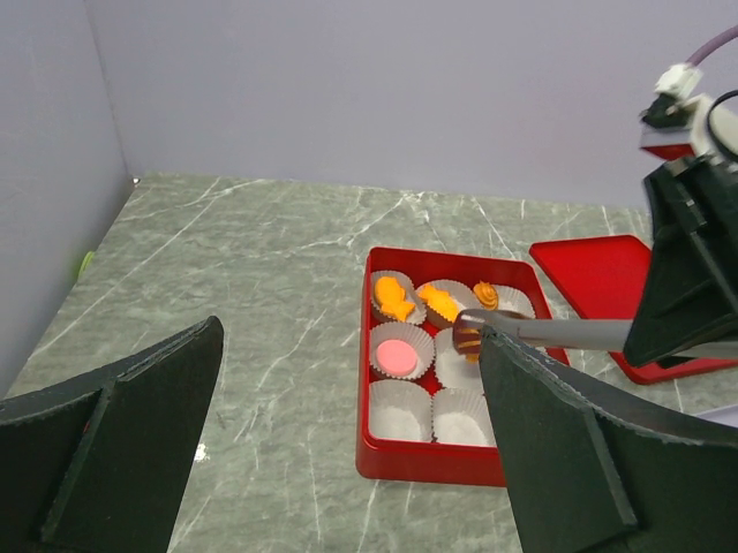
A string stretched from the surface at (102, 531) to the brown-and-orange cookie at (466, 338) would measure 39.7 centimetres.
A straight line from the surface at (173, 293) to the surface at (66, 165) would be 20.3 centimetres long.
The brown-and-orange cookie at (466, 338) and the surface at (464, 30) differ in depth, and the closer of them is the brown-and-orange cookie at (466, 338).
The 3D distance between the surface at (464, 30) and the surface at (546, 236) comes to 32.2 centimetres.
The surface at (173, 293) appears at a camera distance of 52.5 centimetres.
